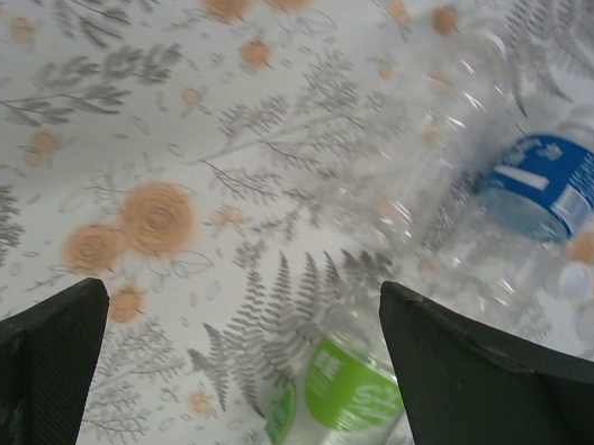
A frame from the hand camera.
If the photo is cropped starting at the lower edge, would the blue-label bottle near (546,182) be removed before the green-label bottle near (338,407)?
Answer:
no
After releasing the blue-label bottle near (546,182), which way in the camera image should the wrist move to get to the green-label bottle near (338,407), left or right?
Answer:
left
Which vertical line of a 3x3 composition grid lies farther from the blue-label bottle near (546,182): right or left?
Answer:
left
